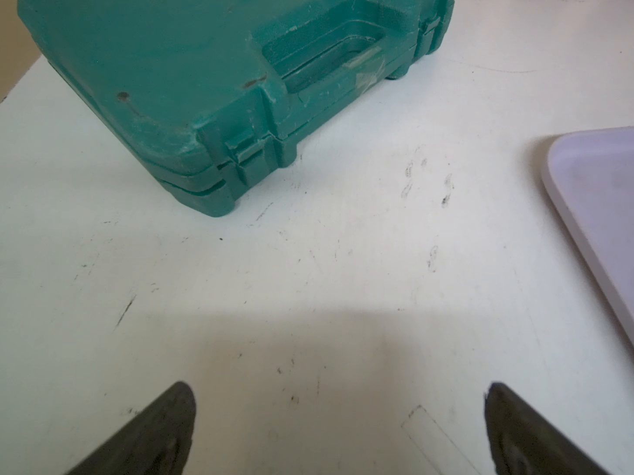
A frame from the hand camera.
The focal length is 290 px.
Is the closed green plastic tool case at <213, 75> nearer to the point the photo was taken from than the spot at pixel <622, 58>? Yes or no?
Yes.
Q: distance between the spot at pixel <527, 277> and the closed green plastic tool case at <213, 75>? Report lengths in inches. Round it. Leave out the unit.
7
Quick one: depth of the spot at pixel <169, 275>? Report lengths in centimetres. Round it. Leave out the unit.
16
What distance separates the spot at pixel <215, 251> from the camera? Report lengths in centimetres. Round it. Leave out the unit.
17
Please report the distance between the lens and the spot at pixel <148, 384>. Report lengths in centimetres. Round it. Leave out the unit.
14
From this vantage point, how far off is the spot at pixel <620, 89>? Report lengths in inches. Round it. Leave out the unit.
8
